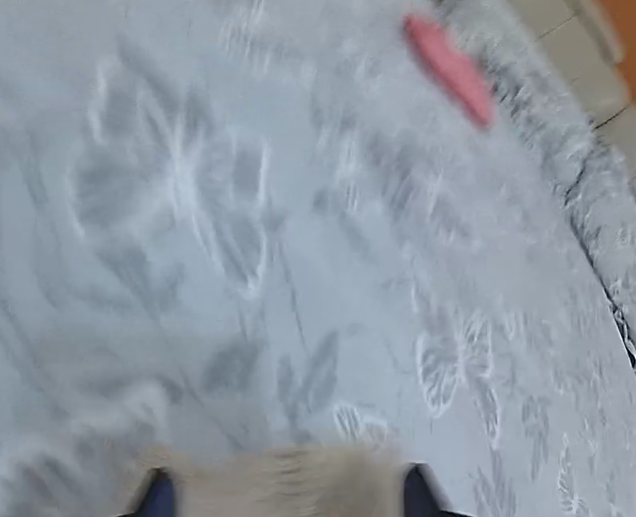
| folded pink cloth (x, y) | (452, 71) |
